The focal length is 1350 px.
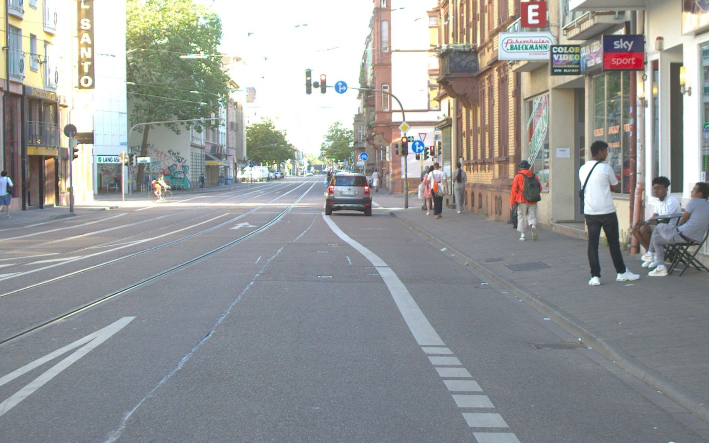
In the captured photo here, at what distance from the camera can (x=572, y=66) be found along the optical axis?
1028 inches

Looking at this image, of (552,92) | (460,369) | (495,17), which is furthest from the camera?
(495,17)

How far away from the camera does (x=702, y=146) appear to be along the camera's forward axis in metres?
18.6

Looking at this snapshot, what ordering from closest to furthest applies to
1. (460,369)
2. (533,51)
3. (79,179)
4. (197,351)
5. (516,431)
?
(516,431) → (460,369) → (197,351) → (533,51) → (79,179)

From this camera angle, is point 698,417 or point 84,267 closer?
point 698,417

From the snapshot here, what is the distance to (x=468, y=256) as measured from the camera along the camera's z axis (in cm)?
2499

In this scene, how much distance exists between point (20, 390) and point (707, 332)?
615cm

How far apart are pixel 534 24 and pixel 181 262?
10521mm

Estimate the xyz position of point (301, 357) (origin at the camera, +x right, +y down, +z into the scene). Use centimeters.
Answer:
(-45, 115, 1148)

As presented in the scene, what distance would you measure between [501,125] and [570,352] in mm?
30507

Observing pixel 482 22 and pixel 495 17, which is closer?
pixel 495 17

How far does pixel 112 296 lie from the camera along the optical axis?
55.9 ft

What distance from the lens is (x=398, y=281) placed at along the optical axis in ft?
63.6

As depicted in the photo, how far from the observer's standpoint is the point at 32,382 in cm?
1005

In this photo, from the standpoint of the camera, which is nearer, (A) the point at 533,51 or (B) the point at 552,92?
(A) the point at 533,51

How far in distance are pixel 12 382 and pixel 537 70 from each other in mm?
25973

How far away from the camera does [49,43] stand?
59818mm

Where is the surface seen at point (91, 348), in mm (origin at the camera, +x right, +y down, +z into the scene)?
(-2307, 1106, 11828)

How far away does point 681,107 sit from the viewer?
66.3ft

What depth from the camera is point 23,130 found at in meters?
55.8

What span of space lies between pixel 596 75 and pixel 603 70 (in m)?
1.57

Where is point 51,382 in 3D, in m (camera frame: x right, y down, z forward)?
(-2.24, 1.18, 9.98)

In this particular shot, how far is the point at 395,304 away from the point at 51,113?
47.2 metres
